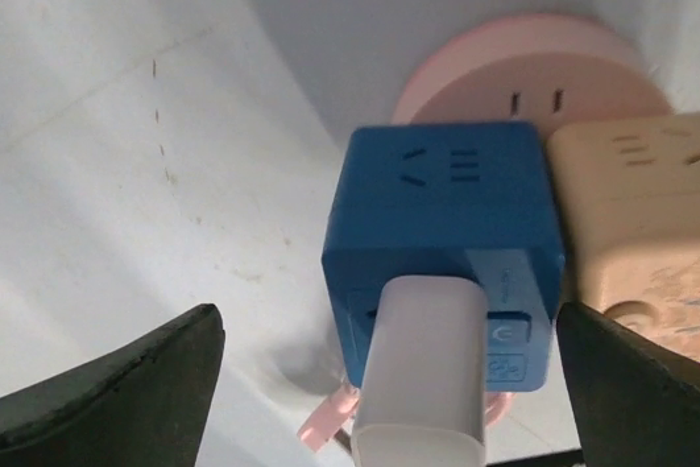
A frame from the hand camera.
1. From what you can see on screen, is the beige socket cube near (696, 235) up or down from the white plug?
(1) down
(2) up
2
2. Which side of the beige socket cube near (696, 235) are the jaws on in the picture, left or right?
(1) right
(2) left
2
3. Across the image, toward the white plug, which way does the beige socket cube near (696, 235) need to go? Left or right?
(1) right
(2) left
2
